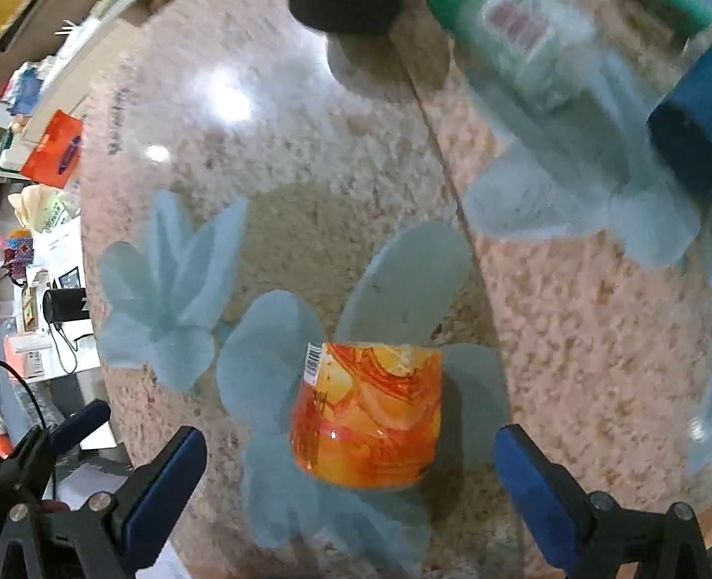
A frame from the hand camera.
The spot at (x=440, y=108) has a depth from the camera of 6.5 in.
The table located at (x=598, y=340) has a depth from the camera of 5.6 in.
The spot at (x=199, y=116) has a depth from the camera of 8.4 in.
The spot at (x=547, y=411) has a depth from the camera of 5.9 in.
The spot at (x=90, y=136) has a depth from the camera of 10.5 in.
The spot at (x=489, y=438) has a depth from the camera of 6.2 in.
